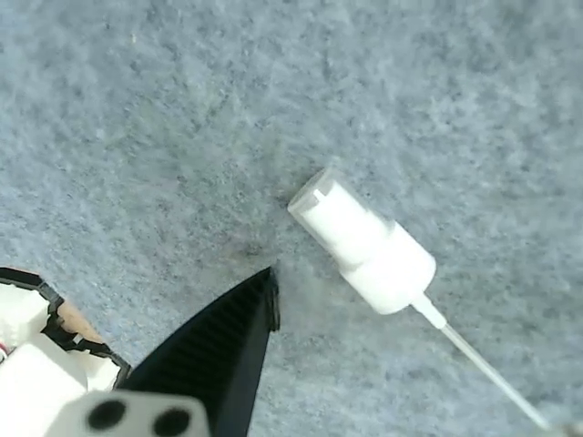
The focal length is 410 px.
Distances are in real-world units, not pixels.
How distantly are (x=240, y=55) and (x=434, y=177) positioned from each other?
0.06 meters

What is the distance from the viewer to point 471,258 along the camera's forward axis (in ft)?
0.41

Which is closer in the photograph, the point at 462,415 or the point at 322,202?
the point at 322,202

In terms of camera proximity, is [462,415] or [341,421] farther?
[341,421]

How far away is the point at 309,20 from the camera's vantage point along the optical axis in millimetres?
101

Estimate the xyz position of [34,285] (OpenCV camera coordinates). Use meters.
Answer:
(-0.127, 0.033, 0.204)

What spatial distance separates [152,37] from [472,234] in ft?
0.35

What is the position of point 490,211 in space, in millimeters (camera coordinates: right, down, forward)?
(56, -2, 116)

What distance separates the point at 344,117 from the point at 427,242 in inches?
1.84

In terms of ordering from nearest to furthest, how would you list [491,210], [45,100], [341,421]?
[491,210] < [45,100] < [341,421]

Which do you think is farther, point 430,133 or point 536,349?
point 536,349

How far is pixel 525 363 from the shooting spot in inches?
5.65

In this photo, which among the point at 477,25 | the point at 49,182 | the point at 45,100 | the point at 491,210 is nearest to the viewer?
the point at 477,25

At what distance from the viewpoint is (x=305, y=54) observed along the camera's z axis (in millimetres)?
105

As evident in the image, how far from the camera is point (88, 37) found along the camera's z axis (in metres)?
0.12

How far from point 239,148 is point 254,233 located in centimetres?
3.2

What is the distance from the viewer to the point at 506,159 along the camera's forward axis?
10.6cm

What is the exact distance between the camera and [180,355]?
0.312 ft

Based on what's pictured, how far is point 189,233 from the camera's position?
0.15 metres

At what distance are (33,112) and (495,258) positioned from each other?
15.7 cm

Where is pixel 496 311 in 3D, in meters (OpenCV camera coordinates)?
(0.067, 0.030, 0.134)

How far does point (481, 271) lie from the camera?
127 mm
